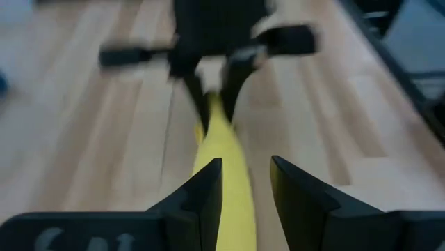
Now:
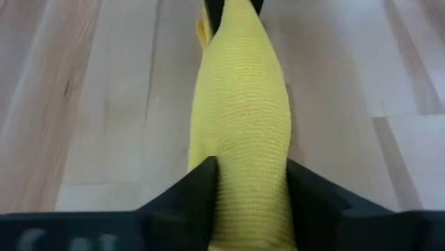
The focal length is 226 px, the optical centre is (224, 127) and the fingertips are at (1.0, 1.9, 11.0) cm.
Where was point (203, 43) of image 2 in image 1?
[198, 142]
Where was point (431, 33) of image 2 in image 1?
[344, 130]
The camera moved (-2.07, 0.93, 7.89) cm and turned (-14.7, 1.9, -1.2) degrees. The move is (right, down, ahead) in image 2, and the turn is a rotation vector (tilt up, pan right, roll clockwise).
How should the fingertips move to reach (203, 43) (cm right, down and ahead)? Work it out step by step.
In image 1: (198, 142)
Lens distortion: small
Without the rotation = (198, 142) rotated by (14.7, -1.9, 1.2) degrees = (190, 83)
Shift in y = 83 - 43 = 40 px
Pixels from centre = 83 - 127 = -44 px
Depth = (focal length * move down - pixels from centre * move ahead) / shift = (226 * 0.93 - (-44) * 7.89) / 40 = (210.18 - (-347.16)) / 40 = 557.34 / 40 = 13.9 cm
Right of the camera = (x - centre x) * depth / focal length = (203 - 224) * 13.9 / 226 = -1.3 cm
Down from the camera = (y - centre y) * depth / focal length = (43 - 127) * 13.9 / 226 = -5.2 cm
Offset = (right, down, depth) - fingertips = (-1.3, -5.2, 13.9) - (1.0, 1.9, 11.0) = (-2.3, -7.1, 2.9) cm
If I closed now, would that point be between the fingertips? no
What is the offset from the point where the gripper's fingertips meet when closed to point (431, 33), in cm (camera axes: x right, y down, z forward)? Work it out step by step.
In image 1: (344, 130)
Lens distortion: small
Without the rotation = (344, 130) rotated by (14.7, -1.9, 1.2) degrees = (338, 74)
Shift in x = 338 - 431 = -93 px
Pixels from centre = 338 - 224 = 114 px
Depth = (focal length * move right - pixels from centre * move ahead) / shift = (226 * (-2.07) - 114 * 7.89) / (-93) = (-467.82 - 899.46) / (-93) = -1367.28 / (-93) = 14.7 cm
Right of the camera ~ 13.6 cm
Down from the camera ~ -6.2 cm
Offset = (right, down, depth) - fingertips = (13.6, -6.2, 14.7) - (1.0, 1.9, 11.0) = (12.6, -8.1, 3.7) cm
If I closed now, would that point be between the fingertips? no
